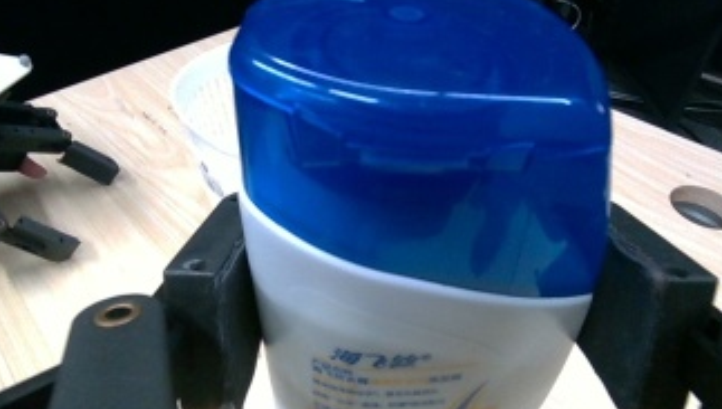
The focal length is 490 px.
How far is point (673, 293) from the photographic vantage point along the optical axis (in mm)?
67

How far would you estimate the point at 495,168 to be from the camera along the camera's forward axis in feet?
0.187

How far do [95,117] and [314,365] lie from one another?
49.5 cm

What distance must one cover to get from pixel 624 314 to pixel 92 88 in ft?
1.891

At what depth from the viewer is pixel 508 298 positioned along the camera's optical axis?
6.7cm

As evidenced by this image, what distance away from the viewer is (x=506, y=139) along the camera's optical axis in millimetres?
56

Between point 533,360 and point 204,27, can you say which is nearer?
point 533,360

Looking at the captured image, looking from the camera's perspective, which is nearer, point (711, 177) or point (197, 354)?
point (197, 354)

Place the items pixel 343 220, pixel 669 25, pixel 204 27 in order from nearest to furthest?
pixel 343 220, pixel 204 27, pixel 669 25

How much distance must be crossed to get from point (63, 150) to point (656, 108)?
60.36 inches

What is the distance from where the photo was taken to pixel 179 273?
2.74 inches

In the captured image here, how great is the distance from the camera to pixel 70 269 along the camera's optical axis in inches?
13.62

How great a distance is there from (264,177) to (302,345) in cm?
2.8

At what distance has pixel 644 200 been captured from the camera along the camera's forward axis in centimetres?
38.1

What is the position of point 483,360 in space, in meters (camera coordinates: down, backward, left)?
(0.023, -0.073, -0.018)

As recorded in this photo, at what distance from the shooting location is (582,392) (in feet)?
0.900

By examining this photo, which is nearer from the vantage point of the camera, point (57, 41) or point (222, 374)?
point (222, 374)

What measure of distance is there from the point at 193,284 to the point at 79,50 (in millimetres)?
1001

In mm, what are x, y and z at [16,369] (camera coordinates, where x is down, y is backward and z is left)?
(98, -293, 204)

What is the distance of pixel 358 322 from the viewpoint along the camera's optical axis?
6.8cm

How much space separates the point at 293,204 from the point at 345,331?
0.066 ft

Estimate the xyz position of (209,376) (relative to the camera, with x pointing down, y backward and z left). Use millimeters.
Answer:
(26, -75, 23)

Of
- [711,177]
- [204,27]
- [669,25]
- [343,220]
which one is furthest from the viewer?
[669,25]
